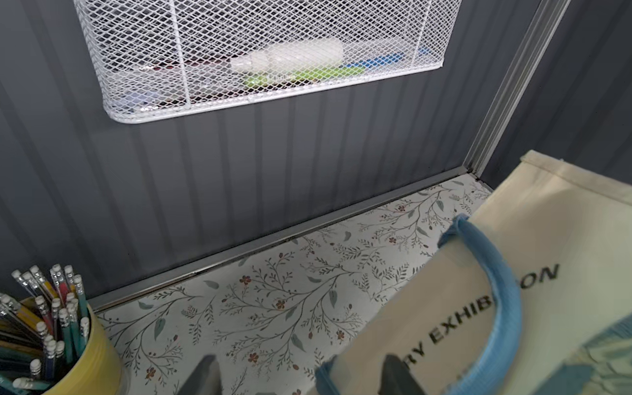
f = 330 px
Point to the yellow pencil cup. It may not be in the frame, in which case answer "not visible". column 64, row 386
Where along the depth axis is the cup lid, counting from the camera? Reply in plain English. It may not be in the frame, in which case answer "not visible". not visible
